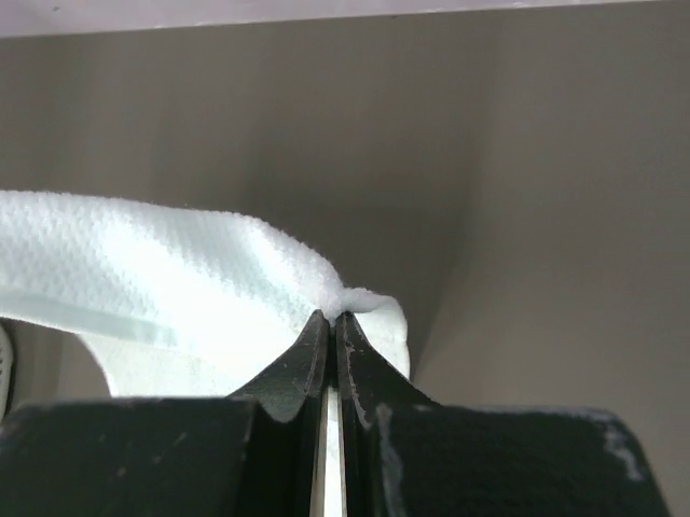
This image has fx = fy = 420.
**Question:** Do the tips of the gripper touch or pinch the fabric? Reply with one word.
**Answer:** Yes

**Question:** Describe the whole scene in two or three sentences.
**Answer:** Two dark gripper jaws come up from the bottom of the view, with their tips meeting at a piece of white, textured cloth. The cloth stretches away to the left over a plain grey-brown surface. A pale strip runs along the top edge of the photo.

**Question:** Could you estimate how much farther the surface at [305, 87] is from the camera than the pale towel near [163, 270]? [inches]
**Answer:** approx. 4.9 inches

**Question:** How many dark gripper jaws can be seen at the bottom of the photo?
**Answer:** Two jaws

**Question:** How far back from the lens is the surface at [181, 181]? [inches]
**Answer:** approx. 13.7 inches

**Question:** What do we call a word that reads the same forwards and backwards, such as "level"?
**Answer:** It is called a palindrome.

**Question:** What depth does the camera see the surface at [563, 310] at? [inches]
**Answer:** approx. 9.3 inches

